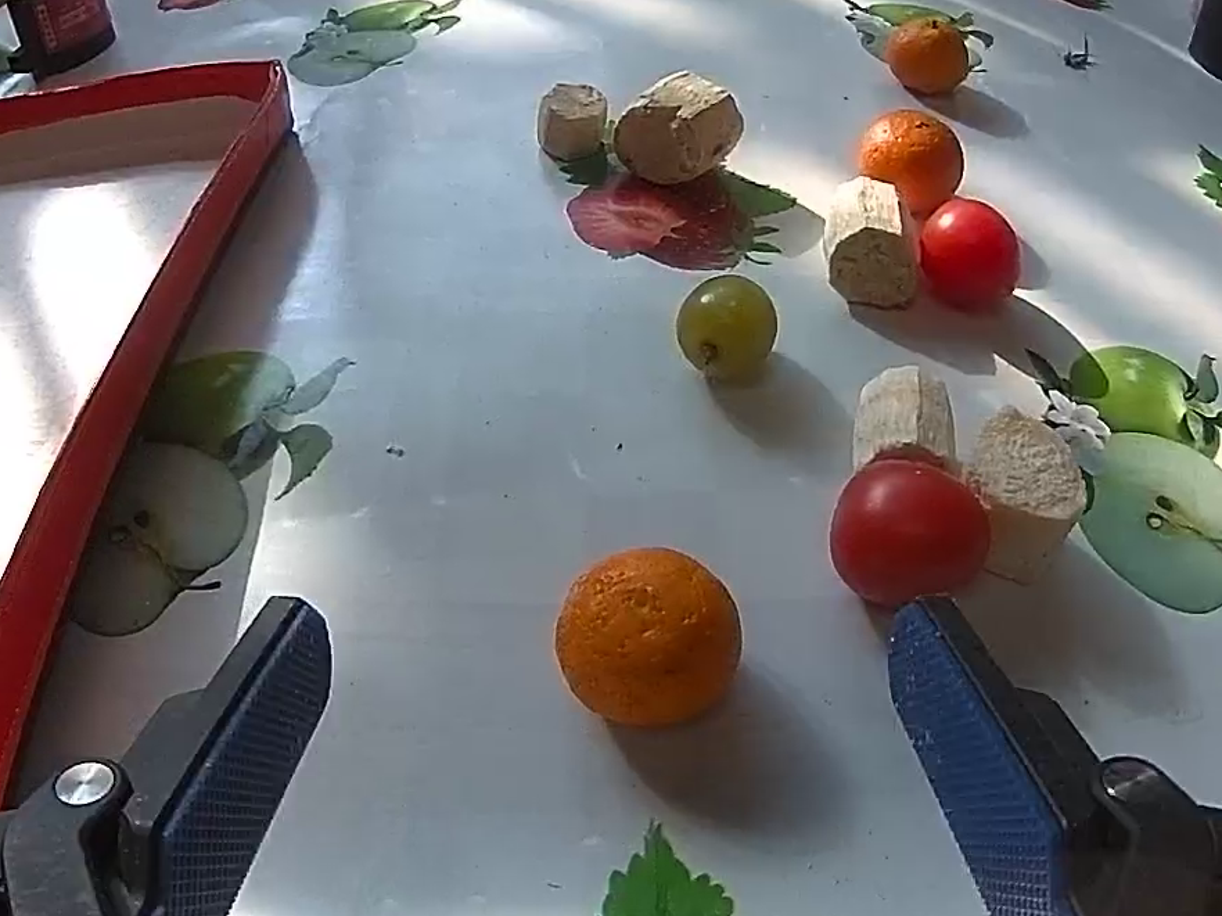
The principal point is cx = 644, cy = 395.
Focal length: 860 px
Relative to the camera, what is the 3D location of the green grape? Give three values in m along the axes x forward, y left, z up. (0.211, -0.030, 0.012)
